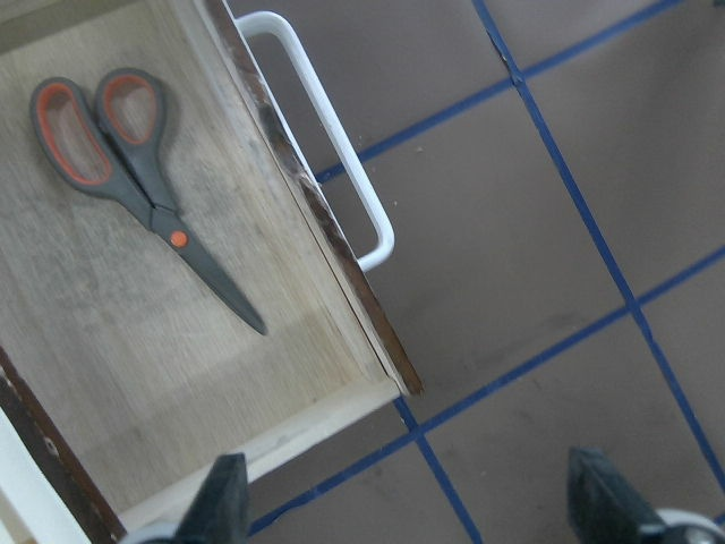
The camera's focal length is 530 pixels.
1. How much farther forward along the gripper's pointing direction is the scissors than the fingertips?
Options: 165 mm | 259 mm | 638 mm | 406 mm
165 mm
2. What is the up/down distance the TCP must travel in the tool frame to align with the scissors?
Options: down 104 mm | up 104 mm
up 104 mm
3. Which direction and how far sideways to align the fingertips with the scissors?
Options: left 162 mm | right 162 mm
left 162 mm
